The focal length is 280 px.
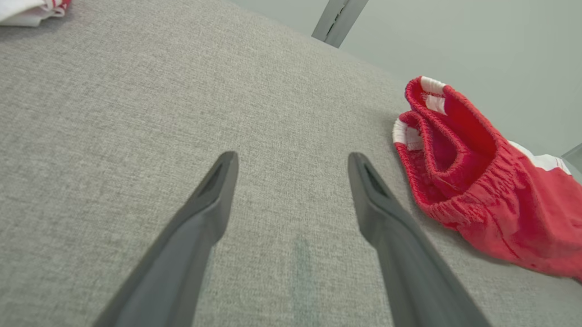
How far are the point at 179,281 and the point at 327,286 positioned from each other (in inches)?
3.63

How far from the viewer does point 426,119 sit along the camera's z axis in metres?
0.209

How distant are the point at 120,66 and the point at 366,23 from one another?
22.73 inches

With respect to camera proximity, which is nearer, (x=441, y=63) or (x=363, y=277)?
(x=363, y=277)

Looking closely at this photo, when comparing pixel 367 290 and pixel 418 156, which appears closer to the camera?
pixel 367 290

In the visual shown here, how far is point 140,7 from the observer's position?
0.207 metres

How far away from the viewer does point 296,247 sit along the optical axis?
0.141 meters

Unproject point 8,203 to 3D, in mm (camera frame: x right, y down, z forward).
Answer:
(-109, 16, 100)

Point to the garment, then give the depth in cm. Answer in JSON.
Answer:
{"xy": [515, 216], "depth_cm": 17.4}

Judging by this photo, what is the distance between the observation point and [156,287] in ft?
0.192

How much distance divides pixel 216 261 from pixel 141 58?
0.455 feet

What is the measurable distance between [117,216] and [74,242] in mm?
17

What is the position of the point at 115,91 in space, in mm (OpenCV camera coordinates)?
(-99, -41, 148)

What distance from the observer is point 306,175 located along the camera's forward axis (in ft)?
0.560

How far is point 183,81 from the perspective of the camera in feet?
0.572

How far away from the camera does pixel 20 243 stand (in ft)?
0.314

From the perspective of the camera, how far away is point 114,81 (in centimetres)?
15.2

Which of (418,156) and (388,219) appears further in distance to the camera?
(418,156)
